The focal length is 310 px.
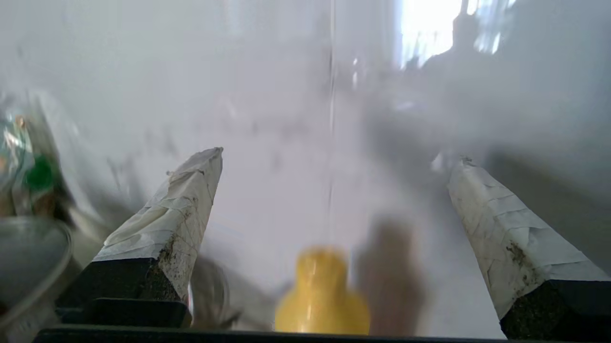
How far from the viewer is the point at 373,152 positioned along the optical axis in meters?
0.212

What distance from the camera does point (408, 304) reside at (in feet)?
0.767

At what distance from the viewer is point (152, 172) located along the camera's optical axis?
0.380 meters

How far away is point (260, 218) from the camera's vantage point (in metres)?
0.296

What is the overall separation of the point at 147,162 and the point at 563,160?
0.394m

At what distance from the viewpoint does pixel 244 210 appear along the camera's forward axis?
305 mm

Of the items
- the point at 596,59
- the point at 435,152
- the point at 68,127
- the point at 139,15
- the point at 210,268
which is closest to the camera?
the point at 596,59

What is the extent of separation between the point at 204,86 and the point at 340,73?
0.453ft

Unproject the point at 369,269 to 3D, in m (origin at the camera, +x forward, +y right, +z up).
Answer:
(0.245, 0.050, -0.074)

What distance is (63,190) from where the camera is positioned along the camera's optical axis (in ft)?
1.850

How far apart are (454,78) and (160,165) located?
321 millimetres

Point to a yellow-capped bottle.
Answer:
(321,296)

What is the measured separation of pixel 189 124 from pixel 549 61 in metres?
0.285

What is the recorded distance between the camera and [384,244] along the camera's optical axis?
0.754 ft

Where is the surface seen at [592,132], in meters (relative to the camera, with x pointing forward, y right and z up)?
(0.148, 0.138, 0.021)

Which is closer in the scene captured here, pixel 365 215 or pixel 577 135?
pixel 577 135

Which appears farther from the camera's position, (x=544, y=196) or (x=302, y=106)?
(x=302, y=106)

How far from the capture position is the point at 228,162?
295 mm
